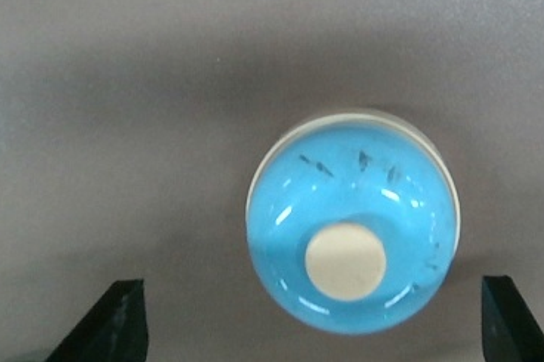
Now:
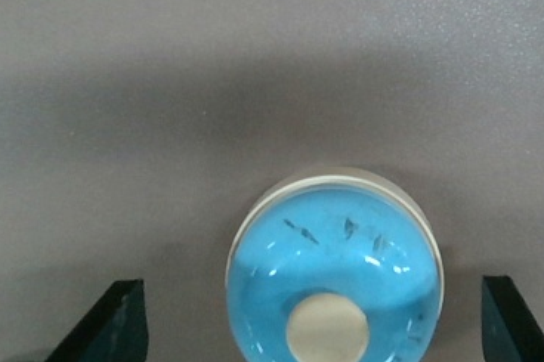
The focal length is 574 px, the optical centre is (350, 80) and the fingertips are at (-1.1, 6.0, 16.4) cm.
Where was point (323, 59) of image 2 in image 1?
[332, 2]
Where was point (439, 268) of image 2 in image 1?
[455, 201]
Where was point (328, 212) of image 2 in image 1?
[342, 145]
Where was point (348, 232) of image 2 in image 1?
[362, 165]
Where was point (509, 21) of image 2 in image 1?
out of view
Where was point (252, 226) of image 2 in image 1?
[266, 170]
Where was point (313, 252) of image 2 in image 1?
[328, 185]
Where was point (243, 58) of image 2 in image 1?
[253, 5]
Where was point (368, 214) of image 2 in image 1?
[382, 148]
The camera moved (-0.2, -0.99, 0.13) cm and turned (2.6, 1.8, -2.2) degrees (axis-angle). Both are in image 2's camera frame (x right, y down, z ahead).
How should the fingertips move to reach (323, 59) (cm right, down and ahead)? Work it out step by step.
Match in image 1: (332, 2)
Lens distortion: small
With the camera's turn undone = (332, 2) rotated by (-2.6, -1.8, 2.2) degrees = (317, 27)
Shift in y = 27 - 59 = -32 px
Pixels from centre = 27 - 80 = -53 px
Depth = (focal length * move down - pixels from centre * move ahead) / shift = (574 * (-0.99) - (-53) * 0.13) / (-32) = (-568.26 - (-6.89)) / (-32) = -561.37 / (-32) = 17.5 cm
Right of the camera = (x - centre x) * depth / focal length = (323 - 350) * 17.5 / 574 = -0.8 cm
Down from the camera = (y - centre y) * depth / focal length = (59 - 80) * 17.5 / 574 = -0.6 cm
From the fingertips = (right, down, depth) - fingertips = (-0.8, -0.6, 17.5) - (-1.1, 6.0, 16.4) = (0.3, -6.6, 1.1) cm
If I closed now, would that point be between the fingertips? no
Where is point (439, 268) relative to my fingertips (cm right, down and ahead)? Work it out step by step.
Match in image 1: (455, 201)
Lens distortion: small
With the camera's turn undone = (455, 201) rotated by (-2.6, -1.8, 2.2) degrees = (432, 231)
Shift in y = 231 - 268 = -37 px
Pixels from centre = 231 - 80 = 151 px
Depth = (focal length * move down - pixels from centre * move ahead) / shift = (574 * (-0.99) - 151 * 0.13) / (-37) = (-568.26 - 19.63) / (-37) = -587.89 / (-37) = 15.9 cm
Right of the camera = (x - centre x) * depth / focal length = (439 - 350) * 15.9 / 574 = 2.5 cm
Down from the camera = (y - centre y) * depth / focal length = (268 - 80) * 15.9 / 574 = 5.2 cm
From the fingertips = (right, down, depth) - fingertips = (2.5, 5.2, 15.9) - (-1.1, 6.0, 16.4) = (3.6, -0.8, -0.5) cm
If I closed now, would that point be between the fingertips? maybe
